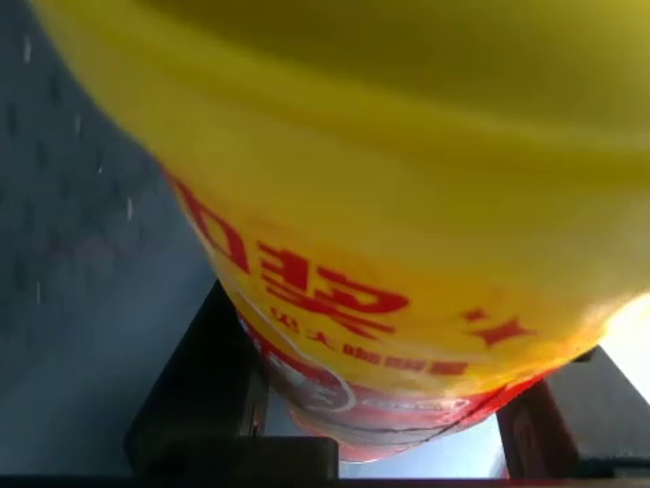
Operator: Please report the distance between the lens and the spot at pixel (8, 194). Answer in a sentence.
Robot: The spot at pixel (8, 194) is at a depth of 0.235 m.
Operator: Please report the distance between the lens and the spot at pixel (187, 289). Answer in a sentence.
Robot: The spot at pixel (187, 289) is at a depth of 0.316 m.
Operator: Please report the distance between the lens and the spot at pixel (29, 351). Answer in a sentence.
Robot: The spot at pixel (29, 351) is at a depth of 0.291 m.
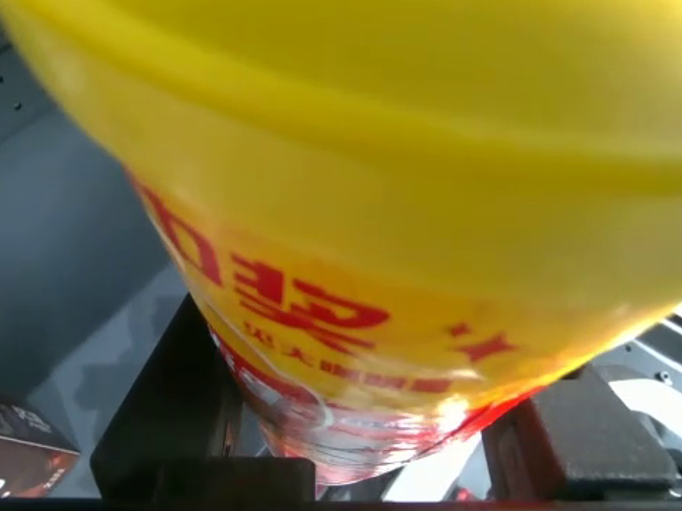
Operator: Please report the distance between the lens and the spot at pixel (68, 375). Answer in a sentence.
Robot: The spot at pixel (68, 375) is at a depth of 0.255 m.
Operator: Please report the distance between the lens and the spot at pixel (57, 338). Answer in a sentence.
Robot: The spot at pixel (57, 338) is at a depth of 0.264 m.
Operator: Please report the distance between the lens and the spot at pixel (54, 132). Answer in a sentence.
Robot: The spot at pixel (54, 132) is at a depth of 0.332 m.
